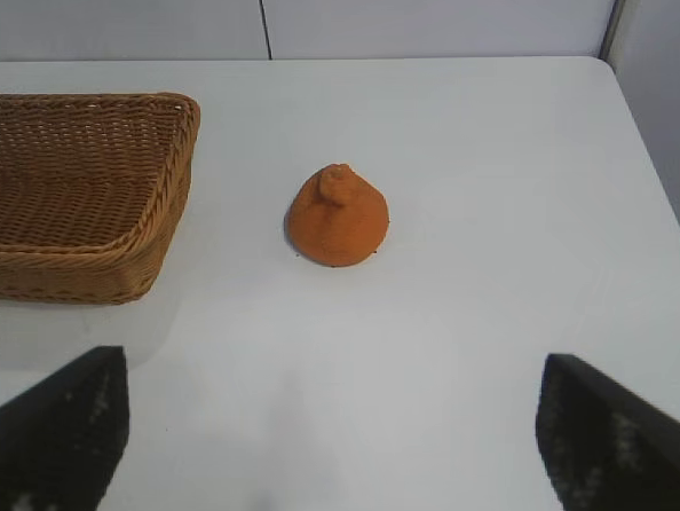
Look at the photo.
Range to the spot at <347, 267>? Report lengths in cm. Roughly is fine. 47 cm.
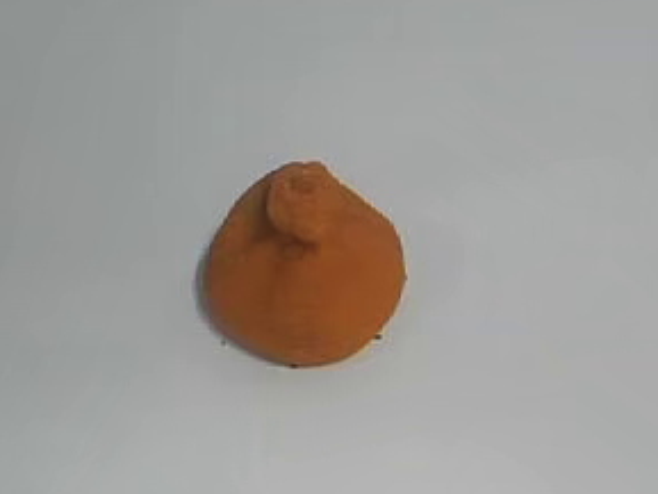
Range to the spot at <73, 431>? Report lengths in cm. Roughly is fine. 44 cm.
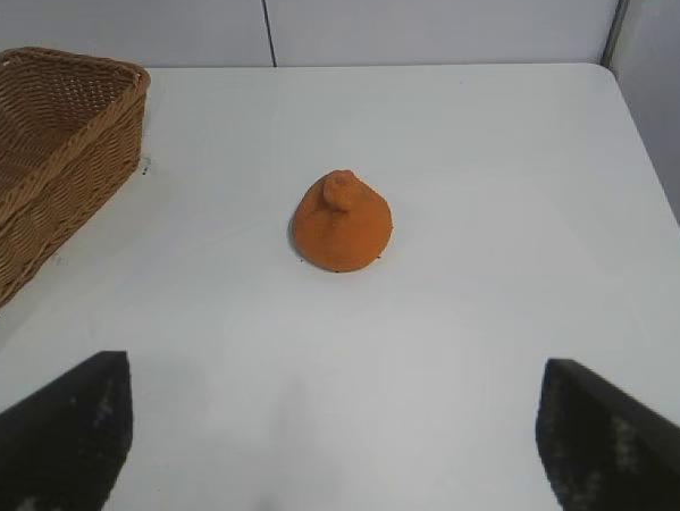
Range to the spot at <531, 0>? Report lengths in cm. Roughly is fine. 61 cm.
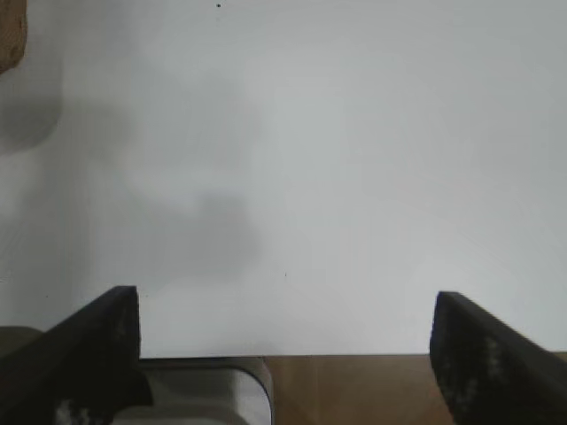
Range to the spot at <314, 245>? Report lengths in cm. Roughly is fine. 31 cm.
